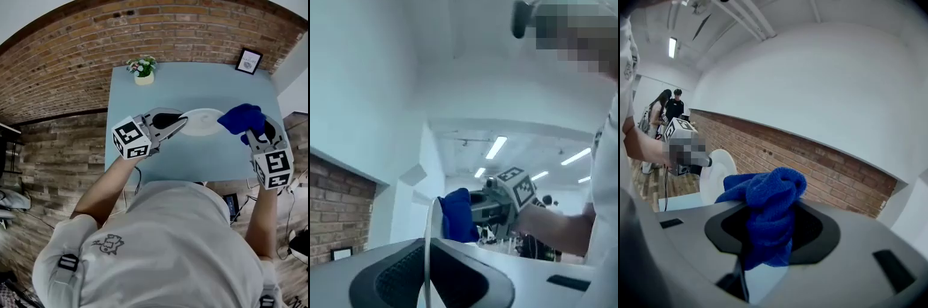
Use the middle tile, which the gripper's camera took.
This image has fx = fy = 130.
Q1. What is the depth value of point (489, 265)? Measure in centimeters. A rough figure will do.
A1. I'd say 6 centimeters.

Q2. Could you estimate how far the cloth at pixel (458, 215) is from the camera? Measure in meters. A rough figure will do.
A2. Roughly 0.22 meters from the viewpoint.

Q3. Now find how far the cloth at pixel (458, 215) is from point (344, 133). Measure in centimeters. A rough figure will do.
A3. roughly 61 centimeters

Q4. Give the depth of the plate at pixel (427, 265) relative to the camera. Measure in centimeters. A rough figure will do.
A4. 8 centimeters or so.

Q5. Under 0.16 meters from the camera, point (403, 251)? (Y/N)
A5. Y

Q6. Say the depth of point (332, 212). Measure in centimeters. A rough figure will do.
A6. Roughly 43 centimeters from the viewpoint.

